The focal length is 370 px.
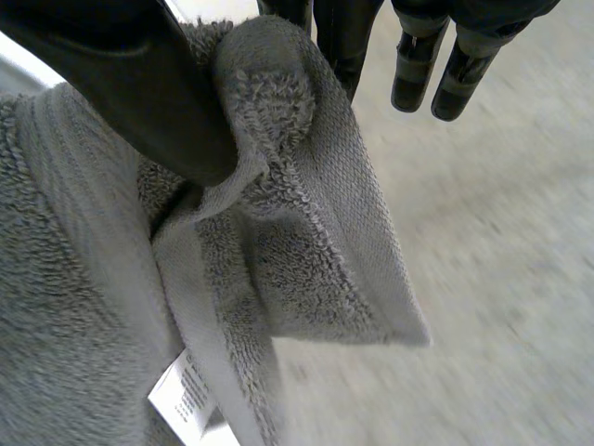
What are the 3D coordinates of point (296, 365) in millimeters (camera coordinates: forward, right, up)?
(587, 4, -234)

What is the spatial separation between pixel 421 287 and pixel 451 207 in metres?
0.139

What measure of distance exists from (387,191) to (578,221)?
27.7cm

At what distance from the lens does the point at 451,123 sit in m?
0.635

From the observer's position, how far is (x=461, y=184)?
23.45 inches

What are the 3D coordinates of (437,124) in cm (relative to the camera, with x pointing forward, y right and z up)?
(64.4, 25.4, 17.0)

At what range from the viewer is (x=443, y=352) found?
52.5 centimetres

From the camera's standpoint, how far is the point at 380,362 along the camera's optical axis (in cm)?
54.8

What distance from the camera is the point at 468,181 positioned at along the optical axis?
593 millimetres

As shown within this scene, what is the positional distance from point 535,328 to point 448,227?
182mm

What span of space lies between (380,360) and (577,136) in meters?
0.460

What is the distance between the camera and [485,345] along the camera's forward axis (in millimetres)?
510

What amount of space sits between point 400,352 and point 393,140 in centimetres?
36.2

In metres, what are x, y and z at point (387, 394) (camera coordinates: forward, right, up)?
(0.530, 0.137, -0.254)

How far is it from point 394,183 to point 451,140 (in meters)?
0.120

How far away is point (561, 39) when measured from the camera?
61.9 cm

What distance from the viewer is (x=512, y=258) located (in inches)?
21.04

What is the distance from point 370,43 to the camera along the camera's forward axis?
0.752m
